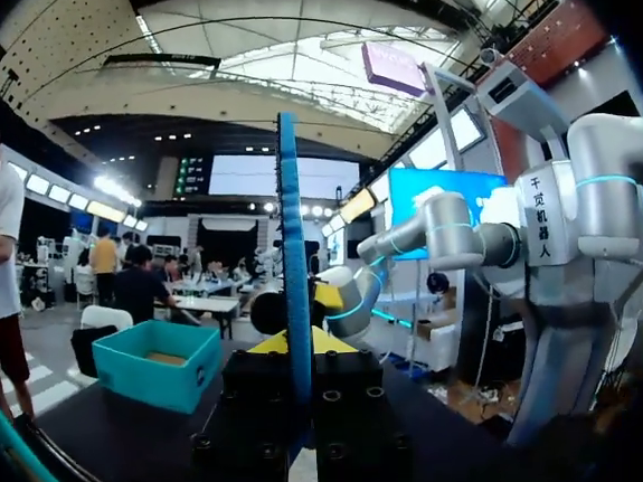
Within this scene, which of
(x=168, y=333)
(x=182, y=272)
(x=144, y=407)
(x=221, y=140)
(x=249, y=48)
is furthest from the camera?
(x=221, y=140)

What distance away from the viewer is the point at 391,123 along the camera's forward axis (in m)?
5.321

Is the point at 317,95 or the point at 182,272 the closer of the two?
the point at 182,272

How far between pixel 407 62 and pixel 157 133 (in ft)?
22.148

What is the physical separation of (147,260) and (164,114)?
5.009 m

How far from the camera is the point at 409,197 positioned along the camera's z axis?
1.499 m

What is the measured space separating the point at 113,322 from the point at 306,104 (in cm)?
591.0

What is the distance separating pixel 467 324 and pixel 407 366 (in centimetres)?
71.8

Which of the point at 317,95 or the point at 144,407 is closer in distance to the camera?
the point at 144,407

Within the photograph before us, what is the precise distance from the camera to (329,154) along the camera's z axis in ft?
21.731

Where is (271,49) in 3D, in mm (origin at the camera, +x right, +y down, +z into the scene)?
(-1096, -4492, 4116)

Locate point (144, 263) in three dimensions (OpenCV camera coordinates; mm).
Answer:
(-1481, 197, 1583)

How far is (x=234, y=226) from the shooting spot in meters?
6.492

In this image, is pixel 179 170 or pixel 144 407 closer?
pixel 144 407

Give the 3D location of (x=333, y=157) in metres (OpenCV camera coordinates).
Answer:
(0.383, -2.463, 6.661)

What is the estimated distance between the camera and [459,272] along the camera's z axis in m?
1.813

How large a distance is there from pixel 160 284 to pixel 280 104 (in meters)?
5.240

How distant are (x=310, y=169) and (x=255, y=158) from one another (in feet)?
5.564

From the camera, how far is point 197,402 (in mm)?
440

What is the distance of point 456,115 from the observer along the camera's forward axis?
2.556 meters

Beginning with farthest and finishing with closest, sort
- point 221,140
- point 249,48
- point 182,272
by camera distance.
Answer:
point 221,140 → point 249,48 → point 182,272

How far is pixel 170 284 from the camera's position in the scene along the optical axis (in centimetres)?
261.3

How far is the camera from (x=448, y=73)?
204.9 cm
